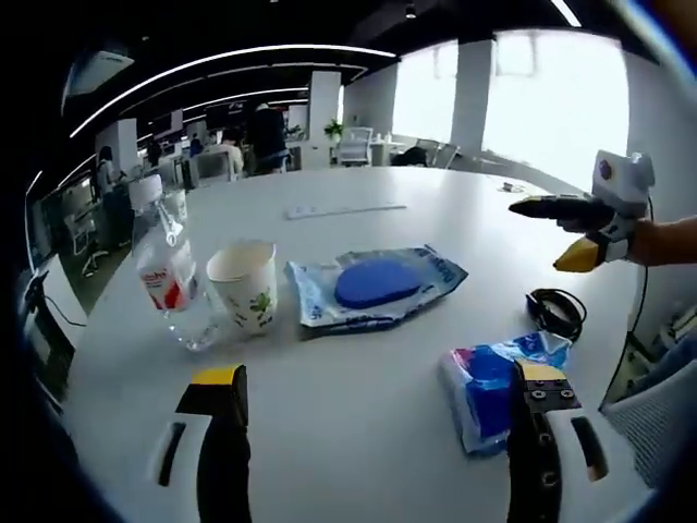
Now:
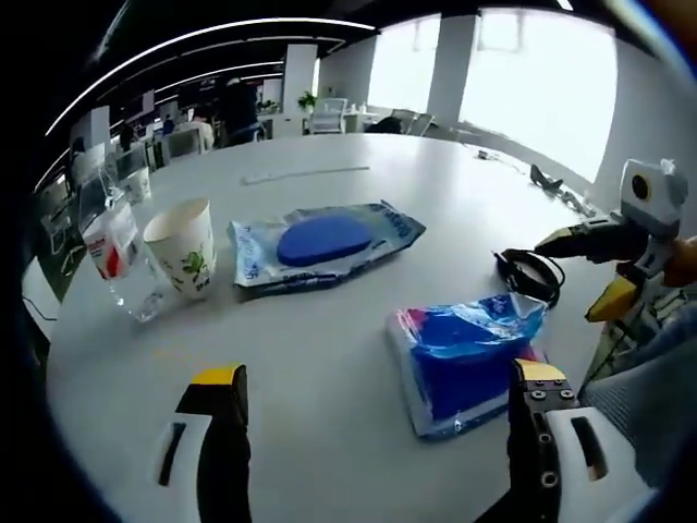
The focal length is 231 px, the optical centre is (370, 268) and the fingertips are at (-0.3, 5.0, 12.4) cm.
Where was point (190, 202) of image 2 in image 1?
[251, 242]
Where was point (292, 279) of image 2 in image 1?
[354, 321]
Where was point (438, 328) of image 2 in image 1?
[482, 365]
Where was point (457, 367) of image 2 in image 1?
[499, 397]
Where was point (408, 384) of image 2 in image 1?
[460, 413]
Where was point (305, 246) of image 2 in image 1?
[362, 290]
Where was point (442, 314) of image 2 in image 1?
[485, 352]
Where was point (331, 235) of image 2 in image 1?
[384, 280]
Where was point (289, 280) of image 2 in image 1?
[351, 322]
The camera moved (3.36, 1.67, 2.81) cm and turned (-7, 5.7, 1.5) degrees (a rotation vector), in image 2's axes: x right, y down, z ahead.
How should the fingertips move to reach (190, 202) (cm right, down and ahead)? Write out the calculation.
In image 1: (251, 242)
Lens distortion: too large to triangulate
Depth by eye ≈ 17.0 cm
Right of the camera ≈ -18.0 cm
Down from the camera ≈ -6.6 cm
From the fingertips = (right, down, depth) − fingertips = (-18.0, -6.6, 17.0) − (-0.3, 5.0, 12.4) = (-17.7, -11.6, 4.6) cm
Is that point where the fingertips would close? no
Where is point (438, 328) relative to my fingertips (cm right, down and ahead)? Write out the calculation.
In image 1: (482, 365)
Lens distortion: too large to triangulate
Depth by eye ≈ 16.5 cm
Right of the camera ≈ 5.1 cm
Down from the camera ≈ 4.5 cm
From the fingertips = (right, down, depth) − fingertips = (5.1, 4.5, 16.5) − (-0.3, 5.0, 12.4) = (5.4, -0.5, 4.1) cm
Is that point where the fingertips would close? no
